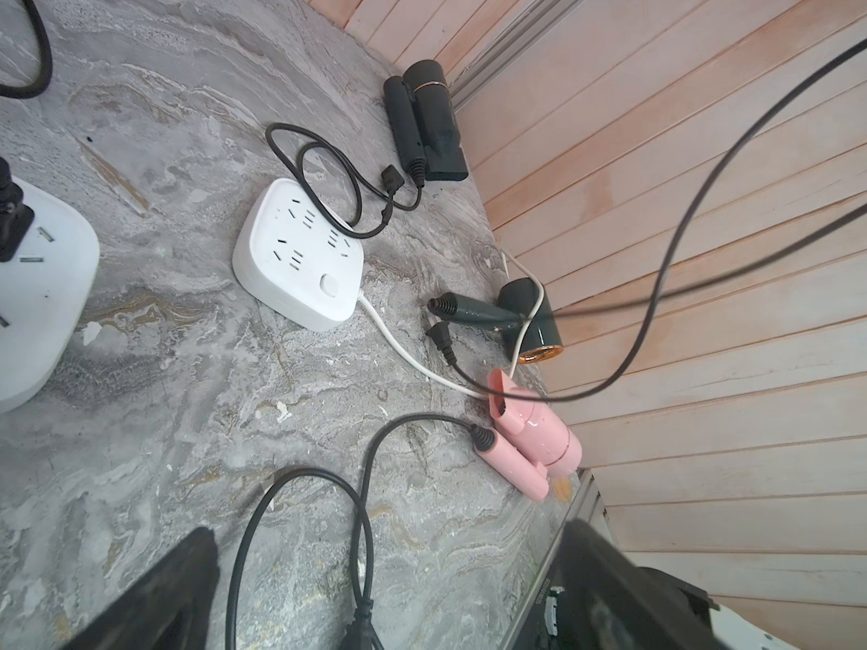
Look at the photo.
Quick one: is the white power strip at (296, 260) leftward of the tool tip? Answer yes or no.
Yes
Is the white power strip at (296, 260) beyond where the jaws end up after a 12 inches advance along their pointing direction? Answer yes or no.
No
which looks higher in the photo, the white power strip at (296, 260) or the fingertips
The white power strip at (296, 260)
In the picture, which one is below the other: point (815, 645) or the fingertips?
Point (815, 645)
